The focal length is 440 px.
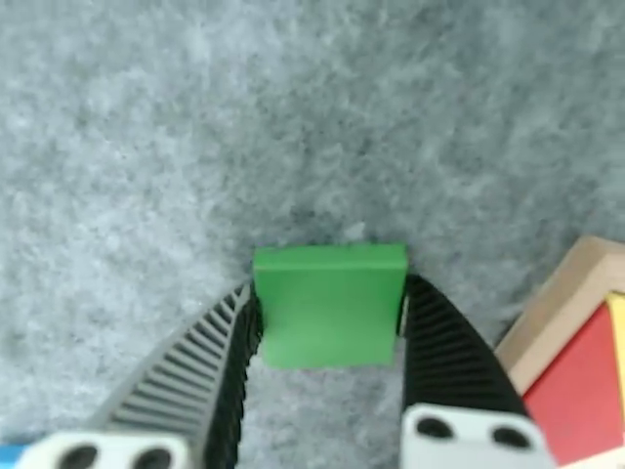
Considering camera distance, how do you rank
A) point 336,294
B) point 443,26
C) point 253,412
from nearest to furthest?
point 443,26 < point 336,294 < point 253,412

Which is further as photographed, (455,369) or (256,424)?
(256,424)

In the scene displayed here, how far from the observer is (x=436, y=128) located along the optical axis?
9.7 cm

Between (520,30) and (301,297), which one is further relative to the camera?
(301,297)

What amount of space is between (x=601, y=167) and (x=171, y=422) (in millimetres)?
107

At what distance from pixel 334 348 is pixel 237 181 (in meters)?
0.054

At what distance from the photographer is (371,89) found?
0.092 metres

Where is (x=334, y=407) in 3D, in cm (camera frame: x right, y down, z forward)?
(0.7, 5.4, 14.0)

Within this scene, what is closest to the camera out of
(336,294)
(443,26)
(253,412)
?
(443,26)

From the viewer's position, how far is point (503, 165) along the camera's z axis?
101 mm

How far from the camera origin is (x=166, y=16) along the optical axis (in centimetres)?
8.4

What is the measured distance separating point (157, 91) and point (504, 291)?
0.099 metres

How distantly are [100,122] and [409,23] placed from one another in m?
0.067

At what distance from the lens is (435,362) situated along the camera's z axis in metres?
0.090

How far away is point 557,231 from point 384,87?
0.058 meters

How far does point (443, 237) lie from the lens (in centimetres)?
11.0

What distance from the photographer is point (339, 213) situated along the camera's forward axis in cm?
10.6

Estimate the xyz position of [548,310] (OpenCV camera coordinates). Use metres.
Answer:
(0.063, 0.020, 0.117)

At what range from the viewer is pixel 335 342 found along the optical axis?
12.1 cm

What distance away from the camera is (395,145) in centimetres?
9.8

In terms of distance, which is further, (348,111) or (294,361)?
(294,361)

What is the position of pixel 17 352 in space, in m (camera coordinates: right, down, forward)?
(-0.083, 0.033, 0.124)
